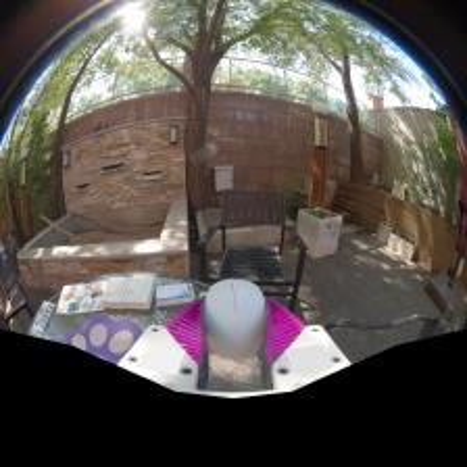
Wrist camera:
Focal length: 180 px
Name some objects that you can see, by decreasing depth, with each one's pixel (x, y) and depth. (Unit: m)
1. white electrical box: [224, 176], 3.083 m
2. wall lantern: [174, 132], 2.472 m
3. white planter box: [382, 232], 2.456 m
4. white planter box: [322, 236], 2.007 m
5. wall lantern: [320, 111], 1.928 m
6. wooden lamp post: [320, 111], 1.928 m
7. black metal chair: [240, 207], 1.355 m
8. blue and white booklet: [180, 292], 0.462 m
9. white book: [138, 292], 0.431 m
10. white book: [113, 292], 0.413 m
11. purple paw-shaped mat: [107, 338], 0.290 m

